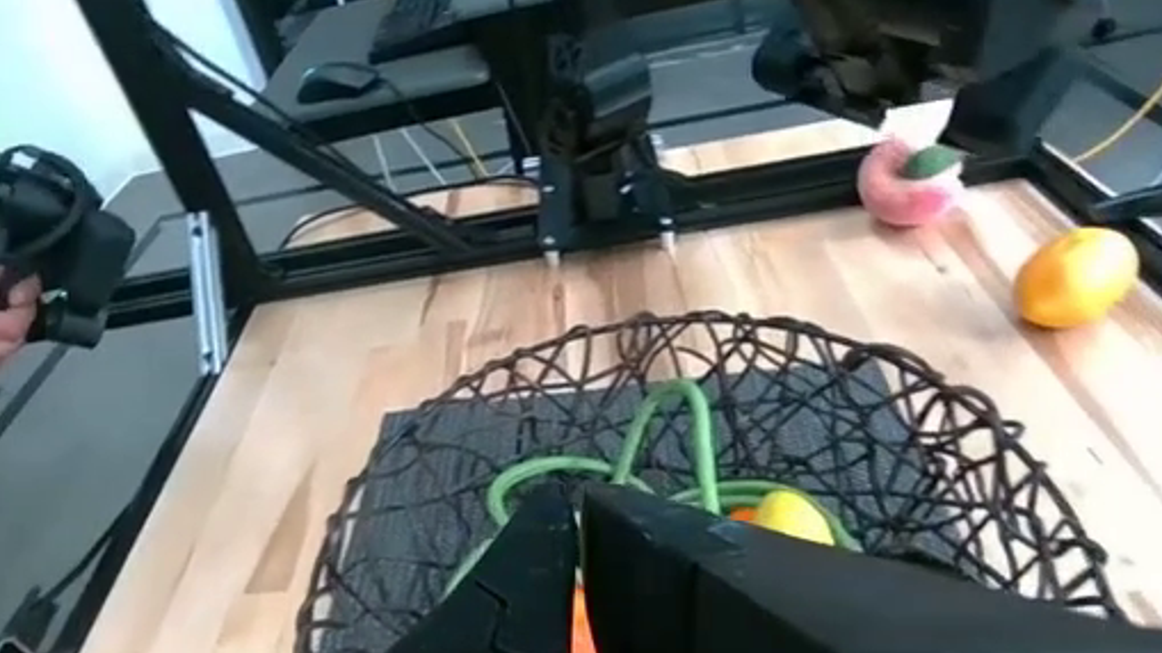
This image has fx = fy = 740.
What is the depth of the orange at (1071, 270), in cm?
48.2
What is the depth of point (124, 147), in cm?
347.7
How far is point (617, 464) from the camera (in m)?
0.427
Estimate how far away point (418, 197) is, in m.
0.860
